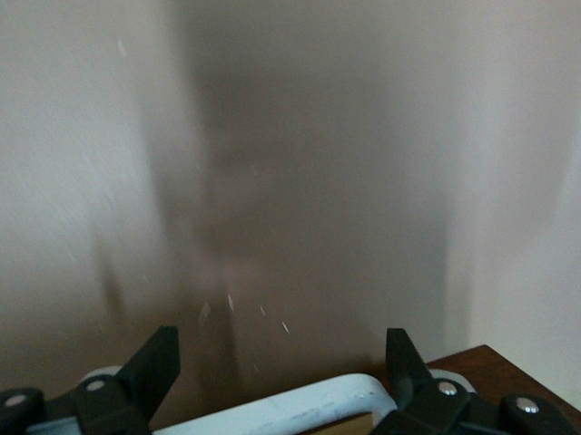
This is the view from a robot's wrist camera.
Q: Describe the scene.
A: Two black gripper fingers with metal screws reach in from the bottom corners. Between them is a curved, white, bar-like object, with a dark brown wooden surface at the lower right. Behind is a smooth, blurry grey-brown surface with soft shadows and a few small light marks.
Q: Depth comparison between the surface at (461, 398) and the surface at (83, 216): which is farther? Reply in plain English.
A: Out of the surface at (461, 398) and the surface at (83, 216), the one further from the camera is the surface at (83, 216).
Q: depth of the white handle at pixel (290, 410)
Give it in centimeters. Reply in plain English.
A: Along the camera's viewing axis, the white handle at pixel (290, 410) is 13.5 centimetres out.
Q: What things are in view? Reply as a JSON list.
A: ["black gripper fingers", "metal screws", "curved white bar", "dark brown wooden surface", "grey-brown background surface"]
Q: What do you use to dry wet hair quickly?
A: A hair dryer
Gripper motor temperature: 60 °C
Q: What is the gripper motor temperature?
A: 60 °C
